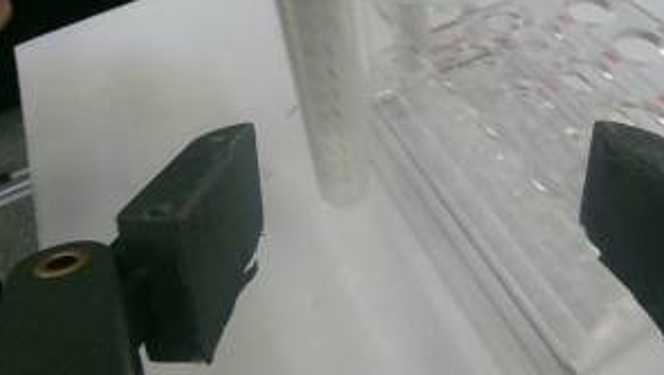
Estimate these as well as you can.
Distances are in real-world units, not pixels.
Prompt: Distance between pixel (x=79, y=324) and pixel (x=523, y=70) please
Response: About 0.139 metres.

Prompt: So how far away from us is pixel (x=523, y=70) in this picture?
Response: About 0.152 metres.

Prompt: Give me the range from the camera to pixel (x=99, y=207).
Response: About 0.241 metres.

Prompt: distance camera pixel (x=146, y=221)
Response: About 0.073 metres.

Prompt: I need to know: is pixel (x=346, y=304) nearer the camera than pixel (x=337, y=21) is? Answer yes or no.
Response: No.

